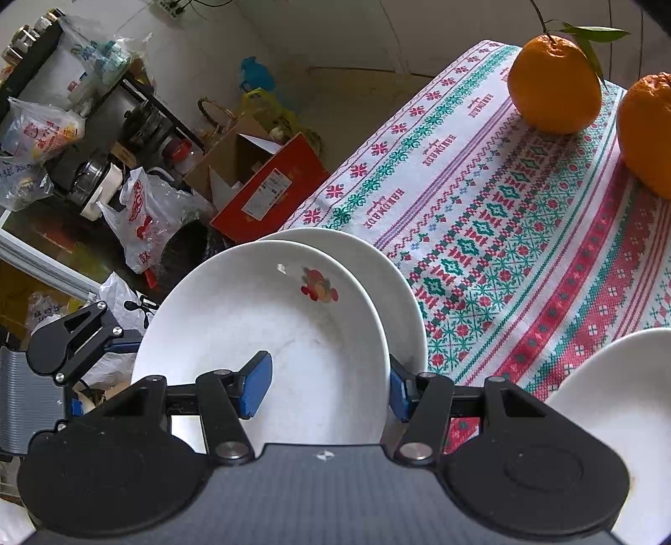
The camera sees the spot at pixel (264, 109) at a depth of 0.970 m.
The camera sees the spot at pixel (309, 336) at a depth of 0.162 m.
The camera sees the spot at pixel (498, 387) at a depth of 0.078 m.
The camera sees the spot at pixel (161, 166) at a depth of 1.225 m.
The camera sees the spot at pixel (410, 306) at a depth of 0.137 m.
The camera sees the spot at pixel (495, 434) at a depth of 0.057 m.
